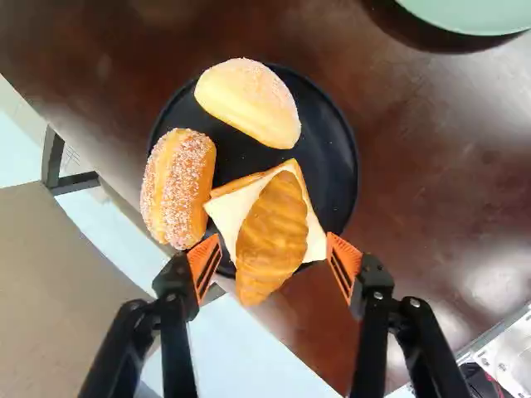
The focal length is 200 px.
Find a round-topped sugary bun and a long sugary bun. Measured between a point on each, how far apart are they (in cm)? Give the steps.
Round-topped sugary bun: pixel (250, 100), depth ≈ 17.5 cm
Long sugary bun: pixel (176, 186), depth ≈ 19.5 cm
Gap across the image ≈ 10.6 cm
Depth gap = 19.5 - 17.5 = 2.0 cm
Total distance = √(gap across the image² + depth gap²) = √(10.6² + 2.0²) = 10.8 cm
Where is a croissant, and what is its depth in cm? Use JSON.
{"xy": [275, 225], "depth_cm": 17.2}
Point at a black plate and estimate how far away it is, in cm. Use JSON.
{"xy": [335, 178], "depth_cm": 22.8}
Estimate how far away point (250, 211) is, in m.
0.189
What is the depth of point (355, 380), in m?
0.079
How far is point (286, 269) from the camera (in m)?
0.180
